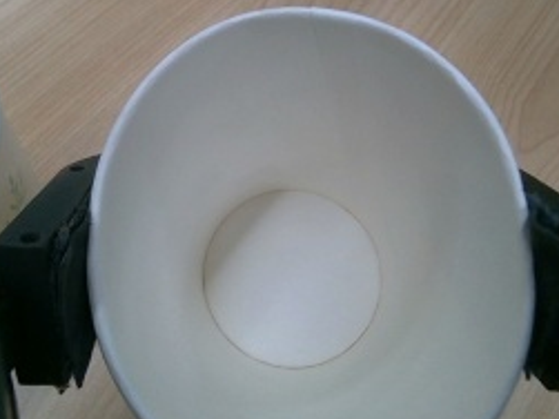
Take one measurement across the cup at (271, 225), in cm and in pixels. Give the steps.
Real size ≈ 6.8 cm
Edges: (91, 227), (523, 223)
Apparent size = √((523 - 91)² + (227 - 223)²) = 432 px
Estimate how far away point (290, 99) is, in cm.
10.0
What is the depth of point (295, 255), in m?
0.14
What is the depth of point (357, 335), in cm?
12.2
